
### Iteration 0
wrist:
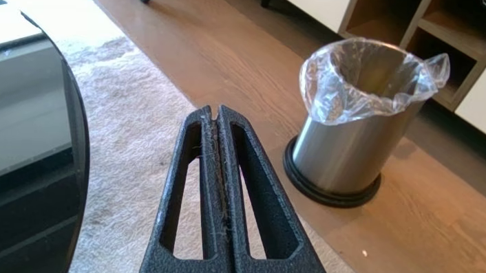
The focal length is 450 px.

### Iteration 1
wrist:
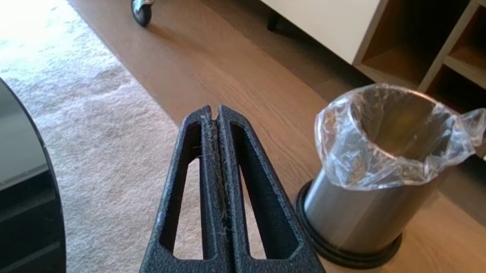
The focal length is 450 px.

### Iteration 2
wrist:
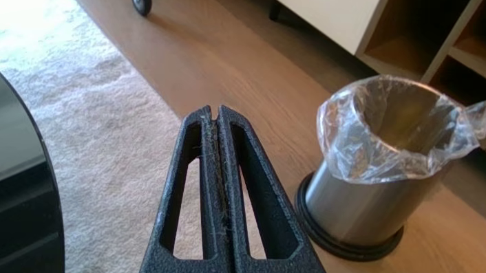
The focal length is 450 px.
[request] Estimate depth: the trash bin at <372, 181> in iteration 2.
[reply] approximately 28.2 inches

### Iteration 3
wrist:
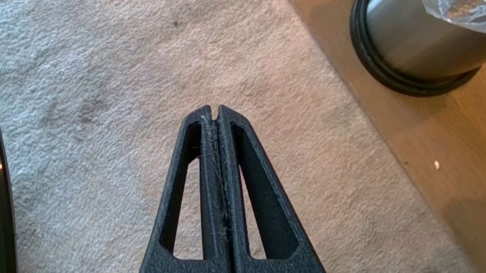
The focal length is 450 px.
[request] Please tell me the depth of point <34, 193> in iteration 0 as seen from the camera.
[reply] approximately 15.6 inches

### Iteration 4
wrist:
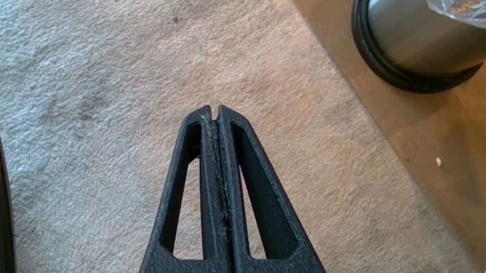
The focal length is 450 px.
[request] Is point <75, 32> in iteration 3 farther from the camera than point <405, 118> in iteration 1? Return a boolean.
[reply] false
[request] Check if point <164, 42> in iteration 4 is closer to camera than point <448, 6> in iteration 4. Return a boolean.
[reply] false
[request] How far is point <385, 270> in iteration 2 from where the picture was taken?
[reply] approximately 37.4 inches
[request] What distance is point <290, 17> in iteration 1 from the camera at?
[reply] approximately 54.7 inches
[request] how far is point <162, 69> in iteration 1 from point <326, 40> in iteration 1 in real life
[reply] approximately 18.5 inches
